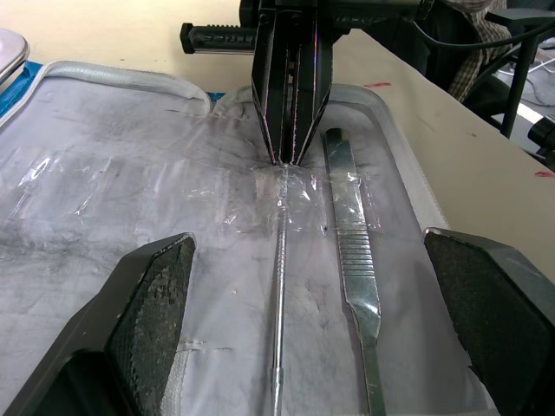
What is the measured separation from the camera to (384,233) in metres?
0.105

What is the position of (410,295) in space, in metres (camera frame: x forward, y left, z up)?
(0.090, -0.035, -0.024)

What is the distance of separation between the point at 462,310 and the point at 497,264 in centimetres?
1.7

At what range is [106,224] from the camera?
0.105 m

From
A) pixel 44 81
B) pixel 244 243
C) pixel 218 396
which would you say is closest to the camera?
pixel 218 396

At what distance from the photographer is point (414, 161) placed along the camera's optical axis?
0.445 feet

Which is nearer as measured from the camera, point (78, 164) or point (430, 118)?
point (78, 164)

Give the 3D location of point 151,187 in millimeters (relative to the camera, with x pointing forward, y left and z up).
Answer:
(117, 43, 7)

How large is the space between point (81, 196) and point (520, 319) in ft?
0.404

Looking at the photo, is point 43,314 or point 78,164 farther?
point 78,164

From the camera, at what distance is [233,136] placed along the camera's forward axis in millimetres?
137

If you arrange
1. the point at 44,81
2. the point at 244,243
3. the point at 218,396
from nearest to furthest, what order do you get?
the point at 218,396
the point at 244,243
the point at 44,81

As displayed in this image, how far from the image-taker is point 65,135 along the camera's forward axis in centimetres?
13.7

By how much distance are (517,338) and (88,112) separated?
16.7 cm

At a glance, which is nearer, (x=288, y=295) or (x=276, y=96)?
(x=288, y=295)

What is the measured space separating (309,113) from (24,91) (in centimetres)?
14.0

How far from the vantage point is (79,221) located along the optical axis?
105 mm

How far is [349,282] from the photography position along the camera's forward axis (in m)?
0.095

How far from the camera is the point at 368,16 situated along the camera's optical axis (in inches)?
5.58

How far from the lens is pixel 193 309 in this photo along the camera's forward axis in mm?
90

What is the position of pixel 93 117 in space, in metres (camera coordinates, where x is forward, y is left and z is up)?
(0.146, 0.080, 0.039)

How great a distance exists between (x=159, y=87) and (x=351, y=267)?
122 mm
